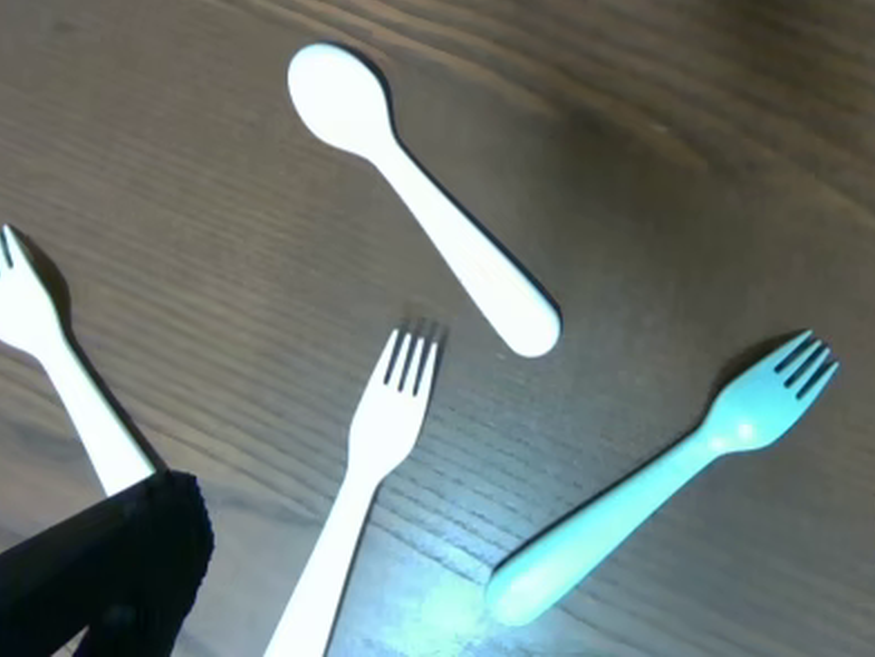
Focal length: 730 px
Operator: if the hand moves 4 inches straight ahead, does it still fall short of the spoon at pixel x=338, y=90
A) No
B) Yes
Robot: B
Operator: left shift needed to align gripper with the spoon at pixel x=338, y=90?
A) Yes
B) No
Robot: A
